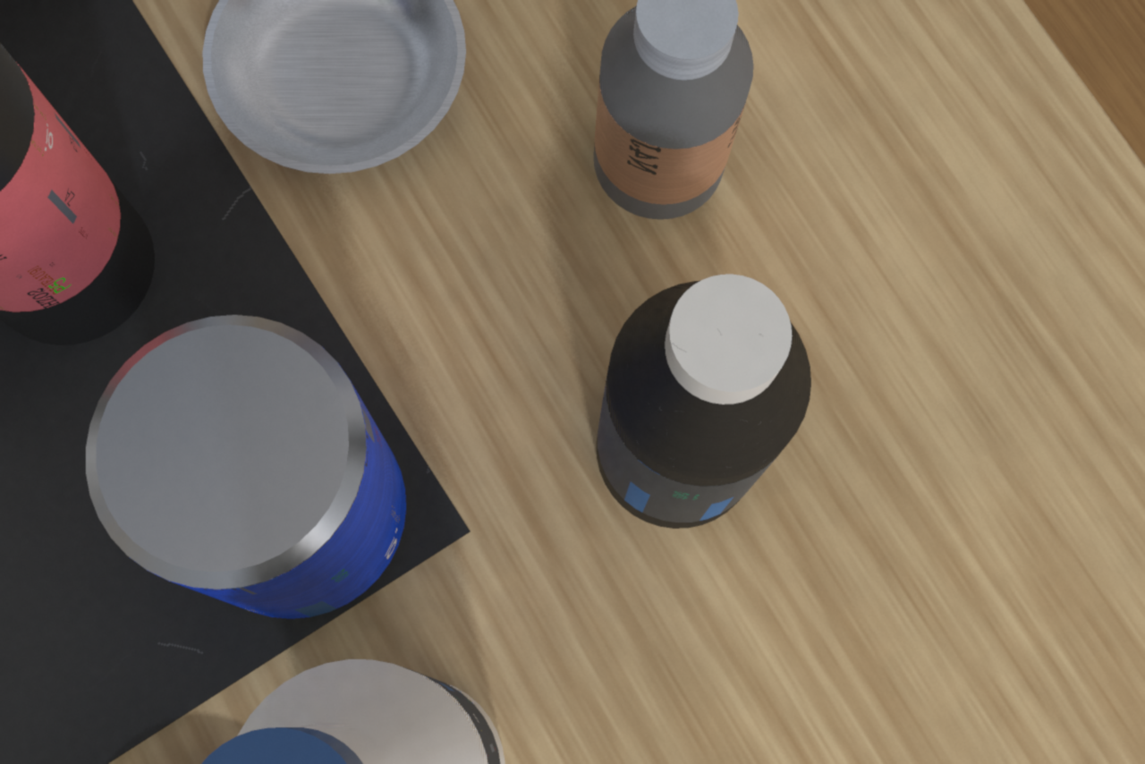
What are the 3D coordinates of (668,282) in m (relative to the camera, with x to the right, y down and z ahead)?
(0.035, -0.036, 0.480)

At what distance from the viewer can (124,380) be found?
35.3cm

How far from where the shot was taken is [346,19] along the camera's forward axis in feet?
1.636

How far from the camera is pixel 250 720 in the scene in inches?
11.91

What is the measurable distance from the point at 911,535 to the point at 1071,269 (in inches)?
4.57

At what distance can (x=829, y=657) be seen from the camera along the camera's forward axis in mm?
448

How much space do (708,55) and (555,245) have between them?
4.52 inches

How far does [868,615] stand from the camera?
0.452 m

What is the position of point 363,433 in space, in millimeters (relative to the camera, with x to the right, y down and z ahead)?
(-56, 14, 354)

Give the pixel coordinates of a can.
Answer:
(245, 469)

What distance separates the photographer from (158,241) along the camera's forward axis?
0.479 metres

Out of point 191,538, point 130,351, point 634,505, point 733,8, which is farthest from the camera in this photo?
point 130,351

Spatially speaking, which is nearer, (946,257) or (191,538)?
(191,538)

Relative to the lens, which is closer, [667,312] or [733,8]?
[667,312]

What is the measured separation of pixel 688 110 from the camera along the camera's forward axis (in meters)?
0.409

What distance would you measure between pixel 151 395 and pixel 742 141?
0.243 m

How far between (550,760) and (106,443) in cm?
18.1

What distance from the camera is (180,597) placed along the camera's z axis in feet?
1.470
